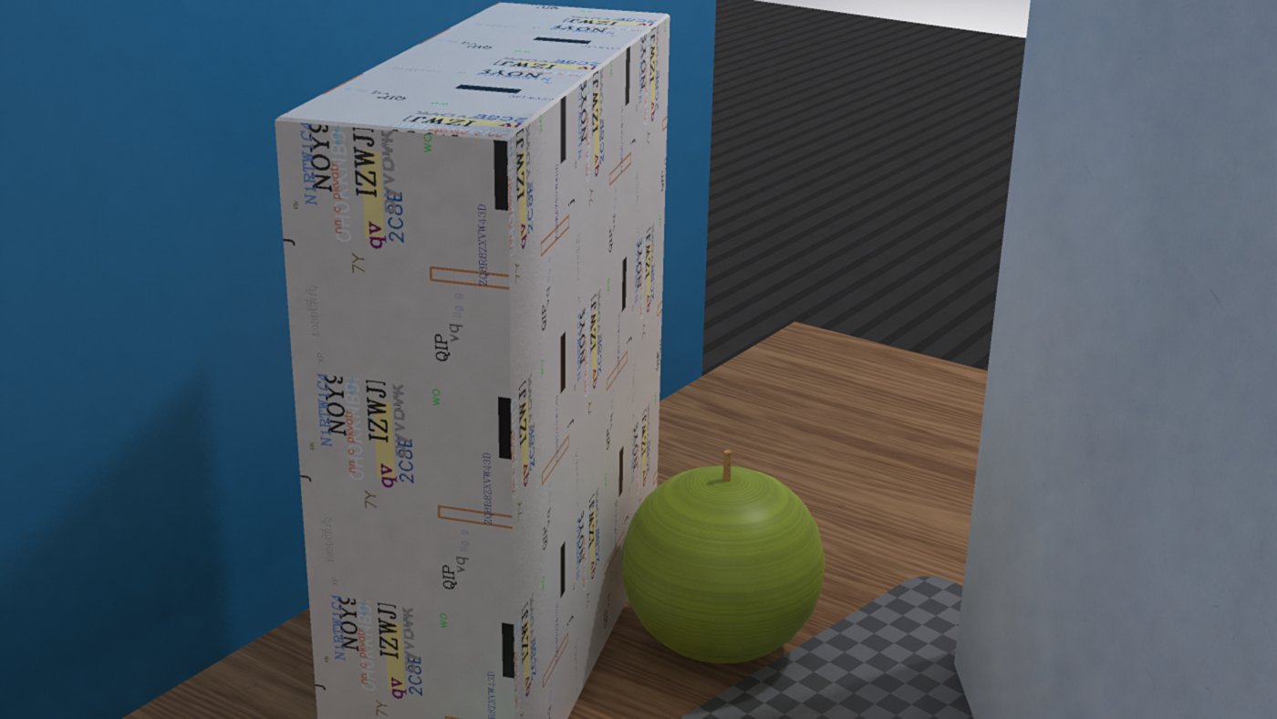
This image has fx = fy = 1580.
(1) farther from camera: the box located at (476,357) or the point at (836,579)? Format: JSON
Solution: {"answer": "point at (836,579)"}
(2) Which is closer to the camera if you compare the point at (976,575) and the point at (291,62)? Format: JSON
Solution: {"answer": "point at (976,575)"}
(3) Which sits in front relative to the camera, the point at (1213,183) or the point at (616,209)? Format: JSON
Solution: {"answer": "point at (1213,183)"}
(4) What's the length of the vector from the point at (1213,183) to the box located at (476,357) in cm? Format: JSON
Solution: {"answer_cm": 17.7}
(5) Is the gap between the camera and the point at (5,349) smaller than 20 cm? Format: JSON
Solution: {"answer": false}
